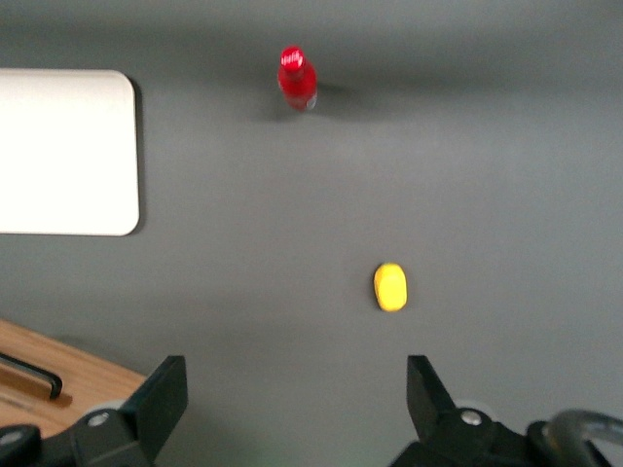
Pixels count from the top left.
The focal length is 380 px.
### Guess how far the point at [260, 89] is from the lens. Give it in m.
The camera is separated from the point at [260, 89] by 0.605m.

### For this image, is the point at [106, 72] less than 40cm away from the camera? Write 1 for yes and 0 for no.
0

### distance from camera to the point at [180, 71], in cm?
The point at [180, 71] lies at roughly 60.3cm from the camera.

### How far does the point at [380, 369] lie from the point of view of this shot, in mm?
In camera coordinates, the point at [380, 369] has a depth of 662mm.

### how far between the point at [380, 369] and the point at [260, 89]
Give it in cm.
Straight-line distance, the point at [380, 369] to the point at [260, 89]: 51.9cm.

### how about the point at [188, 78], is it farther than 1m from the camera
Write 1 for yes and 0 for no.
0

